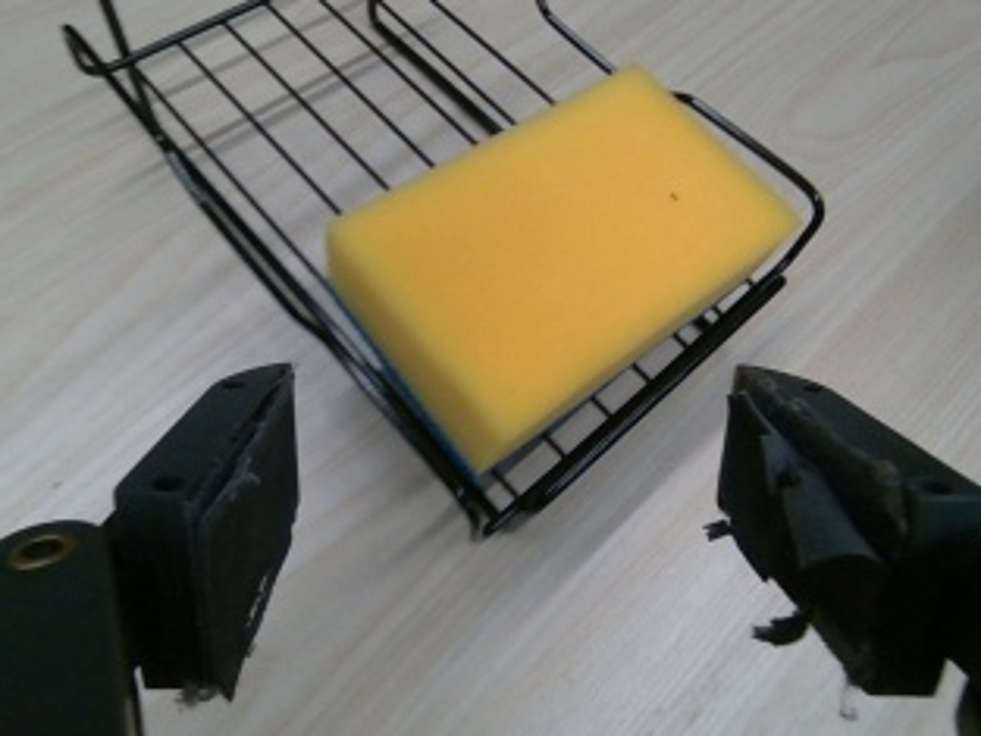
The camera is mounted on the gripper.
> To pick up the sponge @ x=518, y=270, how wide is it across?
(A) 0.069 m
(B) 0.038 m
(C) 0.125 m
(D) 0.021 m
A
